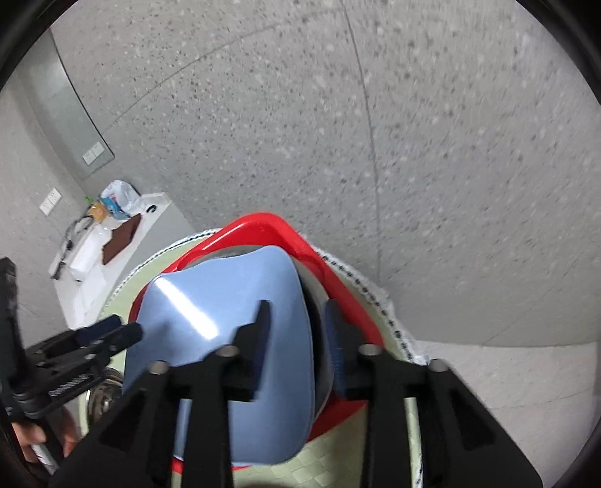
The depth of the surface at (174,335) is 19 cm.
Measured point to point, the surface at (120,213) and the surface at (155,179) are 27 cm apart.
The surface at (379,99) sits 26 cm from the camera.
As the crow flies, the surface at (337,72) to the surface at (174,335) is 37 cm.
The surface at (135,303) is at a depth of 23 cm.
From the lens, the surface at (337,72) is about 25 cm away.
